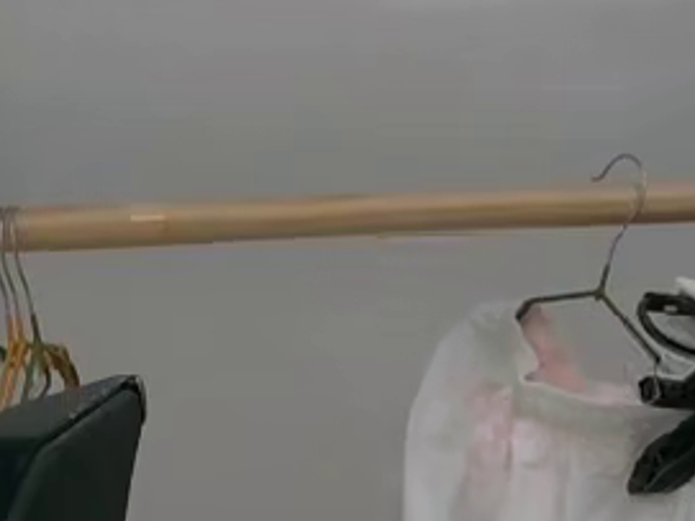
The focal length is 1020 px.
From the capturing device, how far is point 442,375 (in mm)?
701

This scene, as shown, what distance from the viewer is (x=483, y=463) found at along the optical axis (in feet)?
2.183

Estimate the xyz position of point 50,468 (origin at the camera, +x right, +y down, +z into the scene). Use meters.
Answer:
(-0.023, 0.016, 0.077)

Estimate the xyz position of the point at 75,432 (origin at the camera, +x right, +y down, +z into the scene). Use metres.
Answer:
(-0.022, 0.014, 0.084)

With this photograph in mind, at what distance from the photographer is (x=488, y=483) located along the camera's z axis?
0.658 meters

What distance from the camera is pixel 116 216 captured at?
69.1 centimetres

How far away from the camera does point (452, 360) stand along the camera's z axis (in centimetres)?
70.1

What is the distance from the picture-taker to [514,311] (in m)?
0.682

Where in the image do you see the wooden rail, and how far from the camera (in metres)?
[329,216], 0.701 metres

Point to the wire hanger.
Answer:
[601,291]

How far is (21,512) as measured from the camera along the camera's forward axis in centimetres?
7.2

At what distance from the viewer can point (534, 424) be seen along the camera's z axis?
0.649 m
